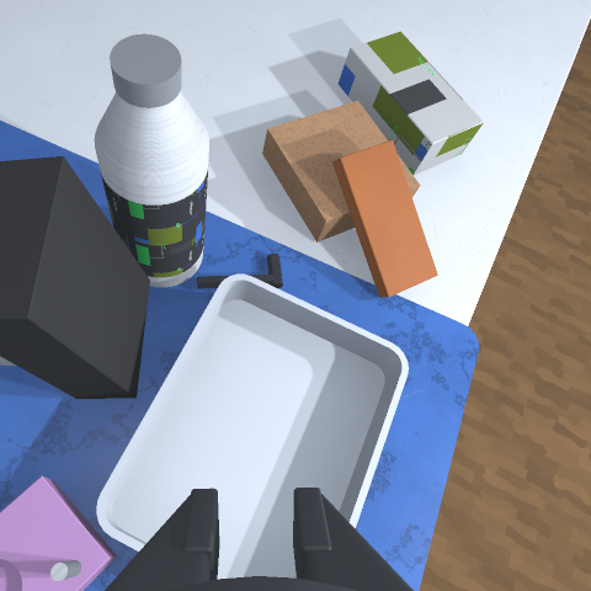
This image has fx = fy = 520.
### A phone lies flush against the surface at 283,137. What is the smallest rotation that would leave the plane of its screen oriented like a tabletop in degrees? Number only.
0

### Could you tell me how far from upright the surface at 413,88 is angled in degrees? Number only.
90

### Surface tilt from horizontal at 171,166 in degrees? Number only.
64

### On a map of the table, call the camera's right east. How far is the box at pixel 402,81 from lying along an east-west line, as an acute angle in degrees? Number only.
58

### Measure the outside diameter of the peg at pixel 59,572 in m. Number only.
0.007

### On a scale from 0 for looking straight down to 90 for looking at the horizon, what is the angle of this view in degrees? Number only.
28

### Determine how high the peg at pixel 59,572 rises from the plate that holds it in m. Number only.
0.032

